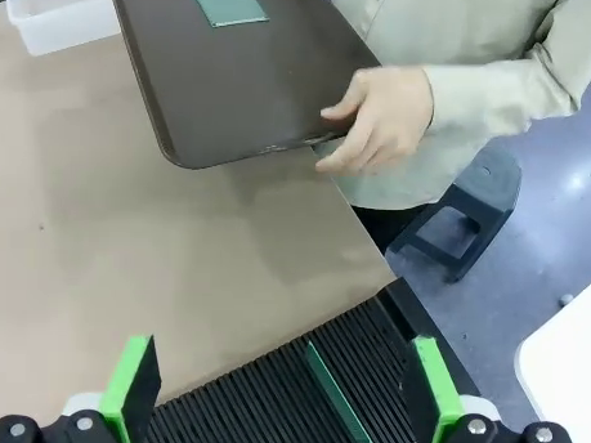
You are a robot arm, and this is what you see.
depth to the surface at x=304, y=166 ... 680 millimeters
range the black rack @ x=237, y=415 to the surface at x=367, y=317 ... 196 millimeters
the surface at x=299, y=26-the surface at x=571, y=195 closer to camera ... The surface at x=299, y=26
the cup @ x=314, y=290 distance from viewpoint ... Not found
